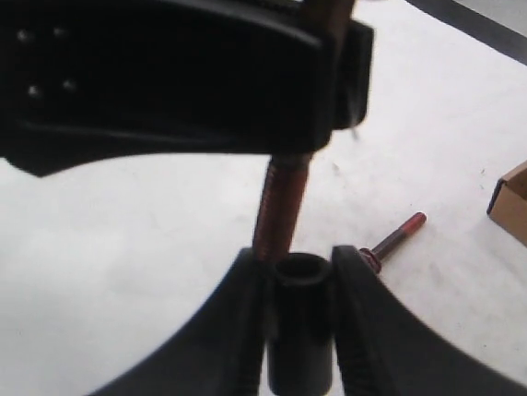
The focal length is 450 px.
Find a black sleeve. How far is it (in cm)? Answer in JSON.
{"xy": [299, 327], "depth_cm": 10.5}
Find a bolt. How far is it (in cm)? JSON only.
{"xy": [282, 202], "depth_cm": 10.1}
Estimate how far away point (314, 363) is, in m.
0.109
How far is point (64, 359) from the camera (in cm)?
28.4
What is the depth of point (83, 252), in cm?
34.4
